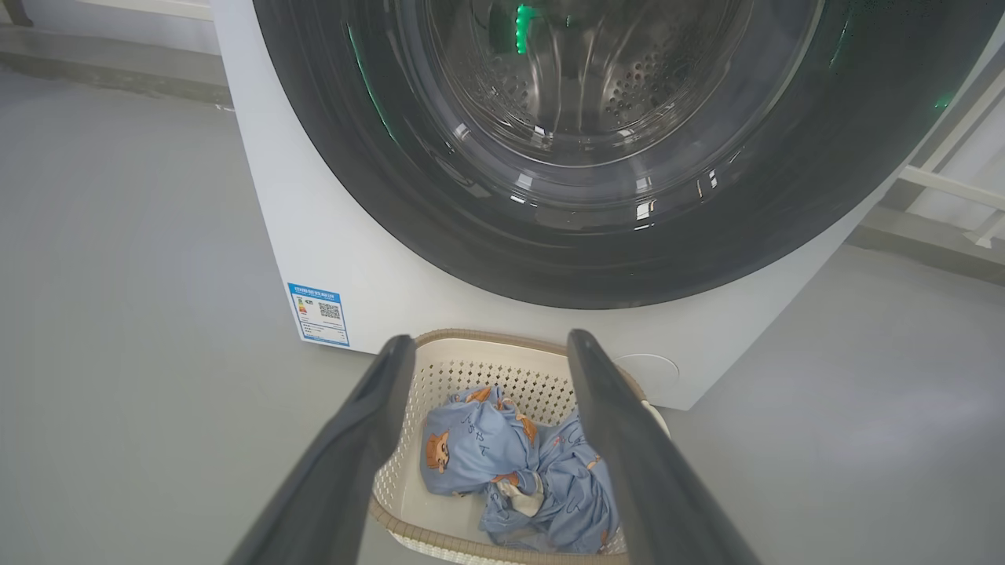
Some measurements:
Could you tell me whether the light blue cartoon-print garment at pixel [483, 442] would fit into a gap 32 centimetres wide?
Yep.
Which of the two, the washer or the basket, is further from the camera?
The basket.
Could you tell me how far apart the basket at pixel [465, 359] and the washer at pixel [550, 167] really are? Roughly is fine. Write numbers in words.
Twenty-five centimetres.
